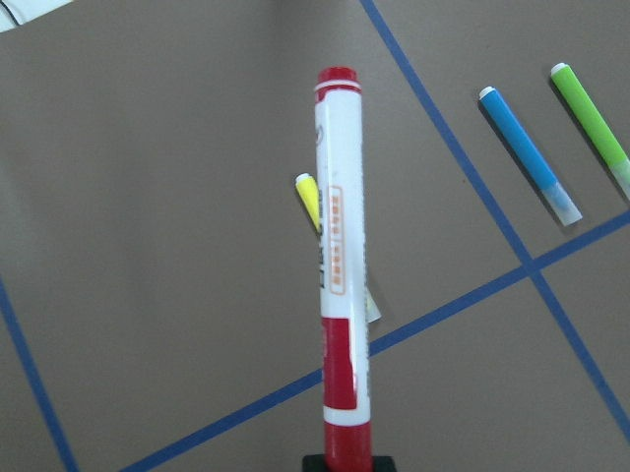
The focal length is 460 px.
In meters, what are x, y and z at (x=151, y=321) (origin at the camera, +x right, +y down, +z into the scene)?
(-0.143, 0.073, 0.399)

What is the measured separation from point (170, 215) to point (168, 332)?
10.4 cm

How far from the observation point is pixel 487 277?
39.5 cm

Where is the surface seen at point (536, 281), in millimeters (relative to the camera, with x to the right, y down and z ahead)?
(191, 38, 393)

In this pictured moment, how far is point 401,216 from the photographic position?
0.408 metres

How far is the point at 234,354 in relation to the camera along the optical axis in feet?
1.283

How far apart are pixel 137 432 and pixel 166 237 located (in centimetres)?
16.7

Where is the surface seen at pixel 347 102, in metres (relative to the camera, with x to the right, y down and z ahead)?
(0.010, -0.041, 0.138)

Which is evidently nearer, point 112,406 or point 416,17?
point 112,406

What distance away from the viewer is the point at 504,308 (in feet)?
1.279

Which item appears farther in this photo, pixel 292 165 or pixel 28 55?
pixel 28 55

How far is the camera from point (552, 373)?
0.379 m

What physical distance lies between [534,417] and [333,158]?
340mm

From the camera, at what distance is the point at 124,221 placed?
0.416 metres

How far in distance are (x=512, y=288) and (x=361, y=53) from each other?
258 millimetres

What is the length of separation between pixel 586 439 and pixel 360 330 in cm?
34.0

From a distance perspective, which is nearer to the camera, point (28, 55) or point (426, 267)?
point (426, 267)

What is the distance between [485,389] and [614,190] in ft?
0.696

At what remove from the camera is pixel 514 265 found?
0.397 metres

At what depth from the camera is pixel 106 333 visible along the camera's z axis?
39.8 cm

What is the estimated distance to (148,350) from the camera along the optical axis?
39.4cm
